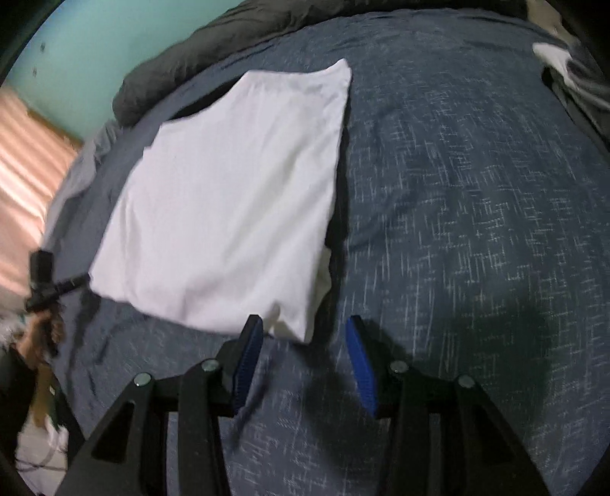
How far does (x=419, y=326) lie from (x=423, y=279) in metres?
0.032

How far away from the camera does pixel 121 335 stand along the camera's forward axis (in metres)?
0.253

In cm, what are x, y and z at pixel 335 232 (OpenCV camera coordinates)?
(2.4, -2.2, 18.1)

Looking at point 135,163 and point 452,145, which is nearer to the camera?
point 452,145

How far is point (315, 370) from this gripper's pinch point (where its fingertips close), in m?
0.042

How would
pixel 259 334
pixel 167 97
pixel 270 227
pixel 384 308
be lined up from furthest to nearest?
pixel 167 97 → pixel 270 227 → pixel 384 308 → pixel 259 334

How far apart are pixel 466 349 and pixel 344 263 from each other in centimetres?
10.6

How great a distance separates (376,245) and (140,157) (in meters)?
0.665

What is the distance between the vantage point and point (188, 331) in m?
0.203

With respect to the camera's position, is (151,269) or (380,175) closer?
(380,175)

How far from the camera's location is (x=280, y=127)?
9.17 inches

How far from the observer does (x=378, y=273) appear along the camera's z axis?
16.0 centimetres

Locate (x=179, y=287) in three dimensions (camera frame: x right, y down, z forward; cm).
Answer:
(-11.6, 2.4, 19.4)

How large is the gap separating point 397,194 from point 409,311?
94mm

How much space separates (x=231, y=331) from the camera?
17.0 centimetres

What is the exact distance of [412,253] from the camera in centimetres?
15.6

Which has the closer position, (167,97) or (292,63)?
(292,63)

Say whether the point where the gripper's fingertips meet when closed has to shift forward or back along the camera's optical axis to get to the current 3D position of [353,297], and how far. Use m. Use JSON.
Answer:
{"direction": "forward", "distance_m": 0.030}

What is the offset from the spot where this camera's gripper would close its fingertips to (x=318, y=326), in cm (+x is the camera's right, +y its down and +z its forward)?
(0.9, 0.8, 3.0)

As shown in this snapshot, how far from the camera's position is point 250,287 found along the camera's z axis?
17.2 centimetres

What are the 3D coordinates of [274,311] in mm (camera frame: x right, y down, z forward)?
(-20, 34, 153)

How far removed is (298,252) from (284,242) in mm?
16

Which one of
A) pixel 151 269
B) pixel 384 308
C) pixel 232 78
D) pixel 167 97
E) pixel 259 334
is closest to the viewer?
pixel 259 334

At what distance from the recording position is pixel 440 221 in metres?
0.155

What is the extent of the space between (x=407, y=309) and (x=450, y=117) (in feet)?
0.683

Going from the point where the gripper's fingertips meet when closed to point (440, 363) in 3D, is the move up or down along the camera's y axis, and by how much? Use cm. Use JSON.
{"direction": "down", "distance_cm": 2.8}

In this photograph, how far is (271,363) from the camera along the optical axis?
0.527ft
